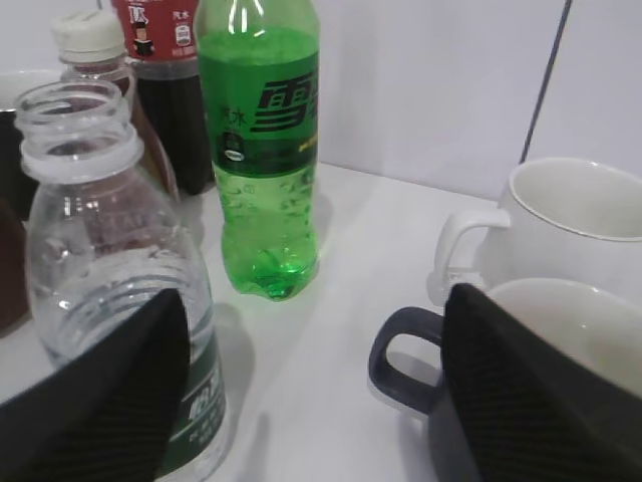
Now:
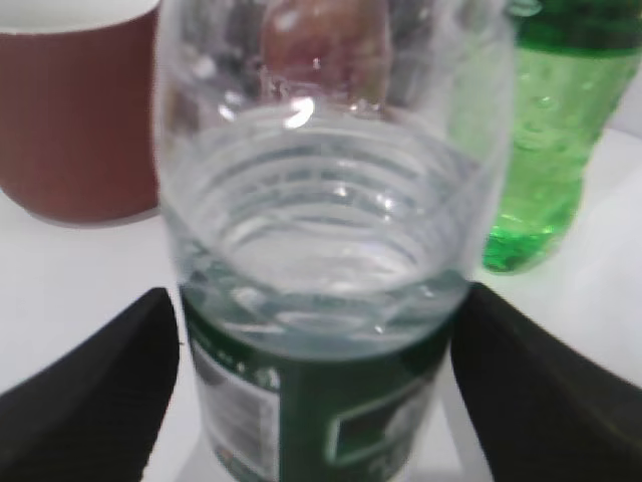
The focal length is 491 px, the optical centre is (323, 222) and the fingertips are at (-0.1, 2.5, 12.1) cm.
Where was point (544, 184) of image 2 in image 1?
[288, 242]
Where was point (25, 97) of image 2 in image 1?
out of view
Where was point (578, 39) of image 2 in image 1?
[268, 169]
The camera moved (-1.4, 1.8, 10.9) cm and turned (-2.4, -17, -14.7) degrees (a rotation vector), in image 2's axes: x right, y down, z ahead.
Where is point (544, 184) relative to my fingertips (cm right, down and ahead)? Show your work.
In image 1: (288, 242)
Lens distortion: small
With the camera's turn undone = (288, 242) rotated by (2.4, 17, 14.7) degrees = (433, 231)
Shift in x = 433 - 544 = -111 px
Pixels from centre = 433 - 323 = 110 px
Depth = (focal length · move right - pixels from centre · move ahead) / shift = (491 · (-1.4) - 110 · 10.9) / (-111) = (-687.4 - 1199) / (-111) = -1886.4 / (-111) = 17.0 cm
Right of the camera = (x - centre x) · depth / focal length = (544 - 323) · 17.0 / 491 = 7.7 cm
Down from the camera = (y - centre y) · depth / focal length = (184 - 222) · 17.0 / 491 = -1.3 cm
From the fingertips = (right, down, depth) - fingertips = (7.7, -1.3, 17.0) - (-0.1, 2.5, 12.1) = (7.8, -3.8, 4.9) cm
Between the fingers? no
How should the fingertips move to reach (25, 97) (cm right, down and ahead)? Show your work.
In image 1: out of view, so can't triangulate
Depth by eye ≈ 17.2 cm
Right of the camera ≈ -10.3 cm
Down from the camera ≈ -4.3 cm
From the fingertips = (right, down, depth) - fingertips = (-10.3, -4.3, 17.2) - (-0.1, 2.5, 12.1) = (-10.2, -6.8, 5.1) cm
Between the fingers? no
